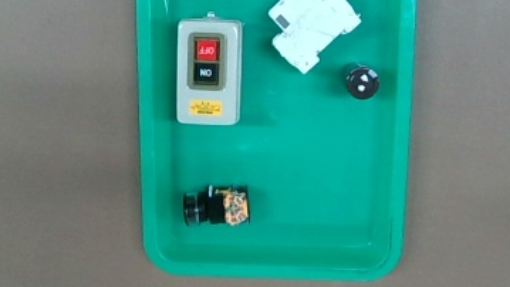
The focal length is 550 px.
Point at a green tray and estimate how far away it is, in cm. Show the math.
Location: (318, 154)
Edges: (139, 112), (409, 112)
Size in pixels = 409 − 139 = 270 px
Real size ≈ 26.2 cm
Depth = focal length × real size / size in pixels = 550 × 26.2 / 270 = 53.4 cm
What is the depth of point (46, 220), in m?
0.60
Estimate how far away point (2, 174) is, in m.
0.59
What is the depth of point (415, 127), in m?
0.56
